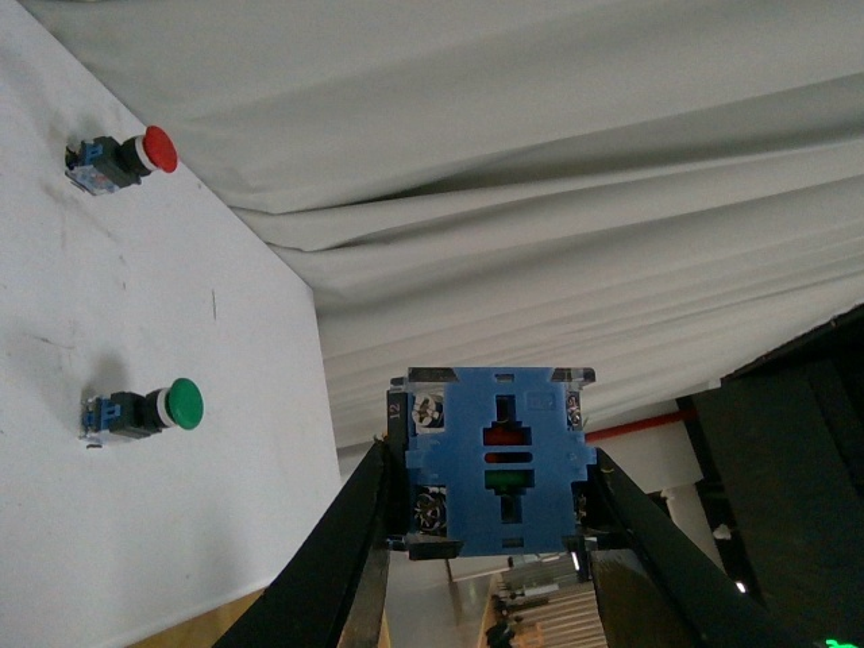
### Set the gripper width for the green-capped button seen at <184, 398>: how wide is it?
Just about 28 mm.

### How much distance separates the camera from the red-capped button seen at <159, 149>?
The camera is 432 mm from the red-capped button seen at <159, 149>.

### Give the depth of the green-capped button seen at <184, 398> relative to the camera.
384 mm.

